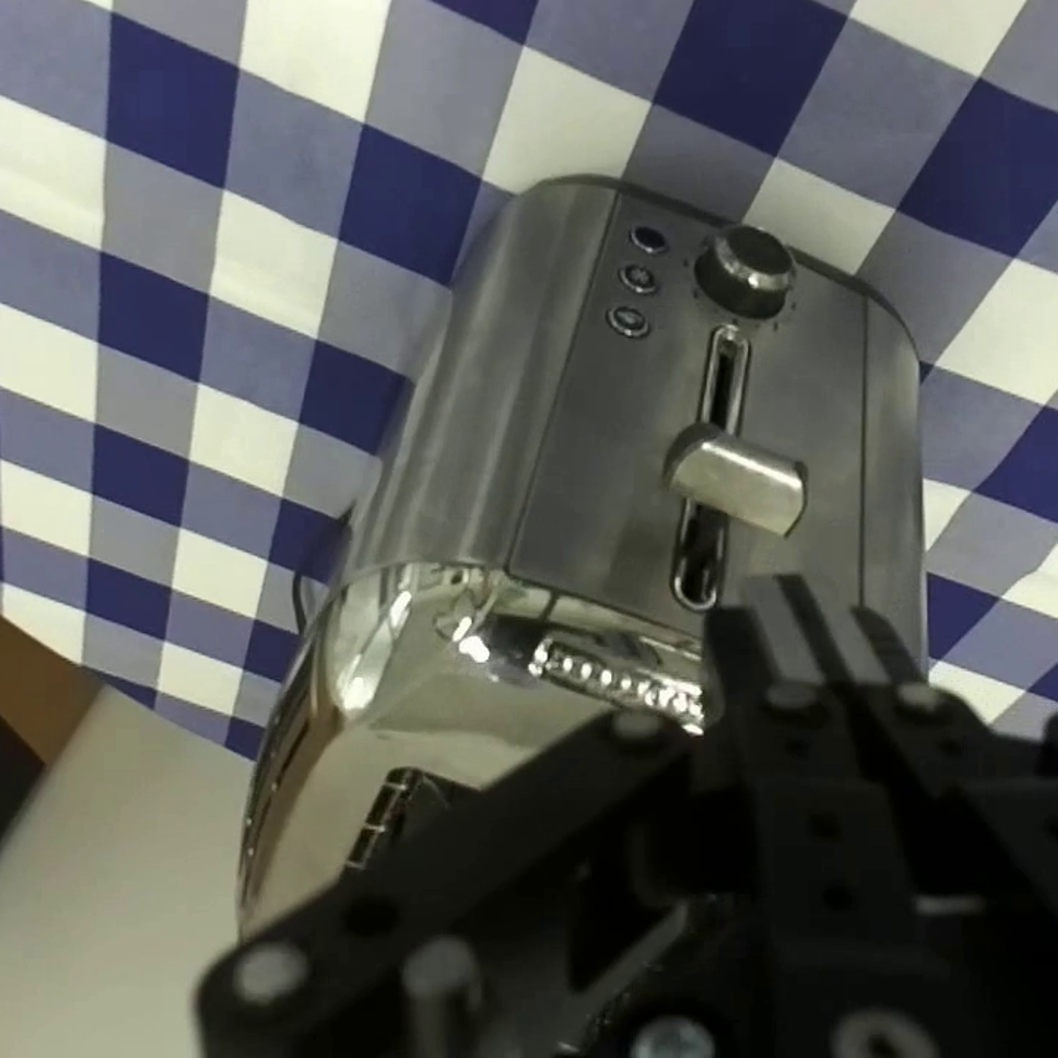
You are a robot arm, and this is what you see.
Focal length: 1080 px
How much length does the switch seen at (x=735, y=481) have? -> Around 32 mm.
